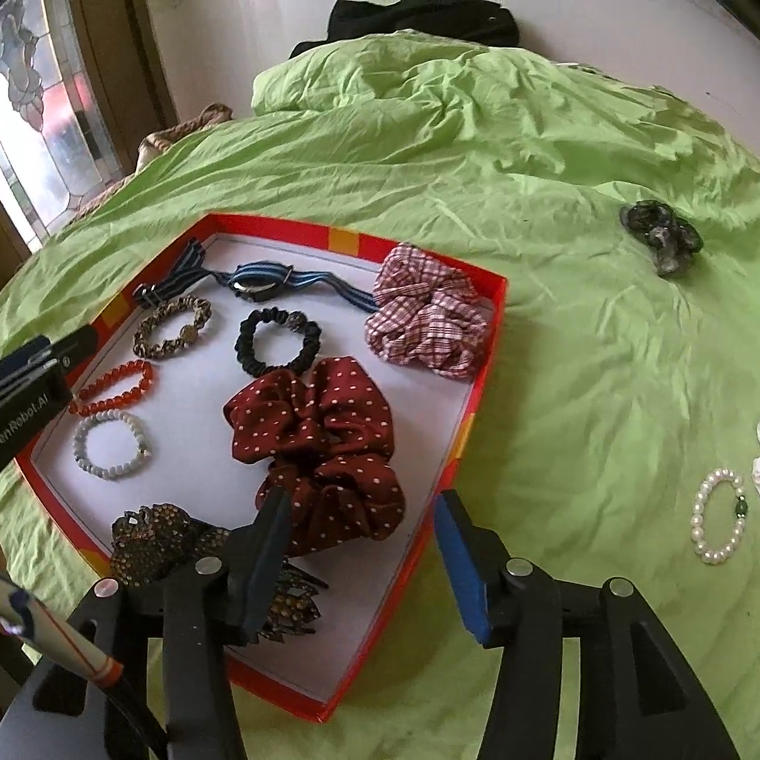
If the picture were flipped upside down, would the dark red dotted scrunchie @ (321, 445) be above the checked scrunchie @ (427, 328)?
Yes.

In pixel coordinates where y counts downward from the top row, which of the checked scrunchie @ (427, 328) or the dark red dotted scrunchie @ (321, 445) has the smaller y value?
The checked scrunchie.

